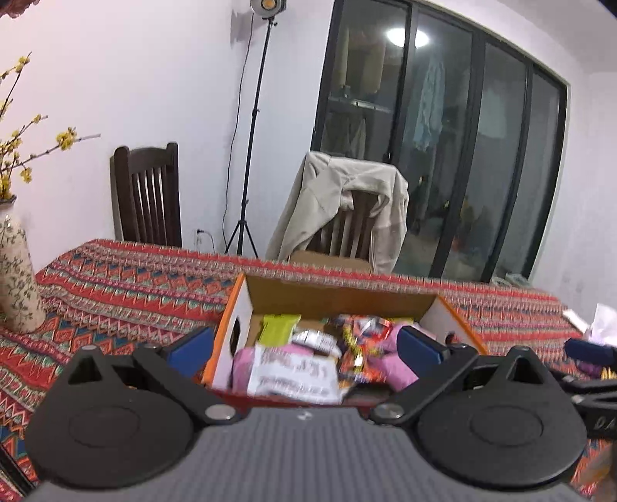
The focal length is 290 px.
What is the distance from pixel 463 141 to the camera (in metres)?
1.84

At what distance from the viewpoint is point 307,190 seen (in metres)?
1.23

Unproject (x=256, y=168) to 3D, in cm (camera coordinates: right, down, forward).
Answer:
(-30.7, -55.0, 170.9)

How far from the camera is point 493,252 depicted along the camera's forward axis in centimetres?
218.9

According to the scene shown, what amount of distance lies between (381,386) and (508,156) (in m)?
2.48

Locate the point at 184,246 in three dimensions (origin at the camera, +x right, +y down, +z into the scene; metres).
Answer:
(-0.596, -0.052, 1.330)

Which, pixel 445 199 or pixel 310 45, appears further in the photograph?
pixel 445 199

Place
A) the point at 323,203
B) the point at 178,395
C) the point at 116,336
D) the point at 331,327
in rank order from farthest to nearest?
1. the point at 323,203
2. the point at 331,327
3. the point at 116,336
4. the point at 178,395

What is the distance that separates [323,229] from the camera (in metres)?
1.32

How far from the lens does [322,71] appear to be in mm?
1607

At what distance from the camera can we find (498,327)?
495 millimetres

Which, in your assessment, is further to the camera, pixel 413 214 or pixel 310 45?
pixel 413 214

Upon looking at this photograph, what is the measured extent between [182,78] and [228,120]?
0.59 metres

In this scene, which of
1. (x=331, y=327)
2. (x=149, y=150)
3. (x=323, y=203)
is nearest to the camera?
(x=331, y=327)

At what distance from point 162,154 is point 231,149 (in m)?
0.76

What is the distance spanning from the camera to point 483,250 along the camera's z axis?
7.325 ft

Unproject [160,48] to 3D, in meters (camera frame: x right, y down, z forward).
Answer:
(-0.486, -0.696, 0.677)

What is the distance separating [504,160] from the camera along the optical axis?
1.91 metres

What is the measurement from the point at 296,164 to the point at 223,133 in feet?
1.68

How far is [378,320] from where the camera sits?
419 mm

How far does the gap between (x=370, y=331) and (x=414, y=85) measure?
7.318ft

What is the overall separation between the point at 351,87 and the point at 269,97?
2.171ft

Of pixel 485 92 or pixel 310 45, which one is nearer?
pixel 310 45
